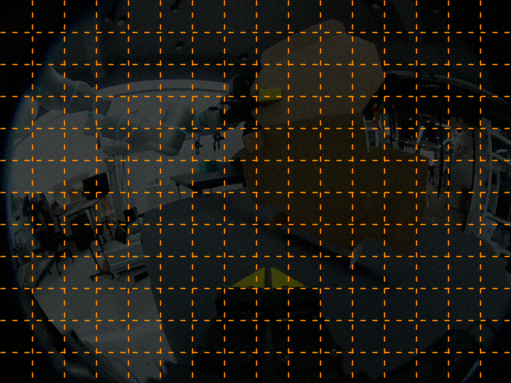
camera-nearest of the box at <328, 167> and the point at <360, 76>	the point at <360, 76>
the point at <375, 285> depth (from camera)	19.4 centimetres
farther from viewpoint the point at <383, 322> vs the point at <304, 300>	the point at <383, 322>
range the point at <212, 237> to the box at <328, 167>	29.0 centimetres
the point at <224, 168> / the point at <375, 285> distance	149.3 centimetres
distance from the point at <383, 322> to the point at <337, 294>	8.0 centimetres
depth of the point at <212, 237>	37.2 centimetres
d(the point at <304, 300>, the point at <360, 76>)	23.5 centimetres
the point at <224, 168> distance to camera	149.8 centimetres
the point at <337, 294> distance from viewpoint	19.2 centimetres
